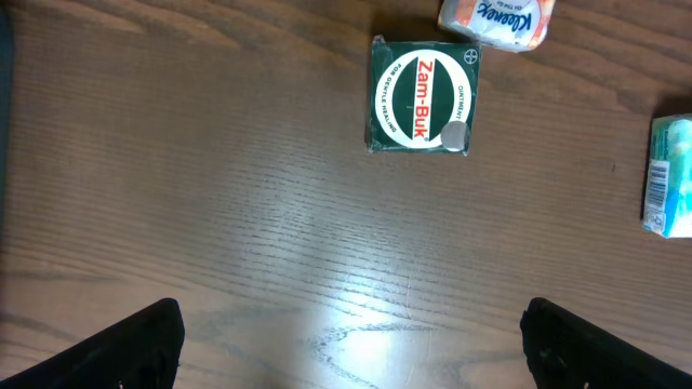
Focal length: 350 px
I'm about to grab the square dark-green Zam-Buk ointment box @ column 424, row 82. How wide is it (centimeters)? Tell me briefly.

5.9 centimeters or so.

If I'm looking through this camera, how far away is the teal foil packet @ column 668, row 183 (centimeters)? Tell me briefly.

I'd say 21.7 centimeters.

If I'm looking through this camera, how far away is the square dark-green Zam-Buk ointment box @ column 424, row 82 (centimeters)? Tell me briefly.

Roughly 19.9 centimeters.

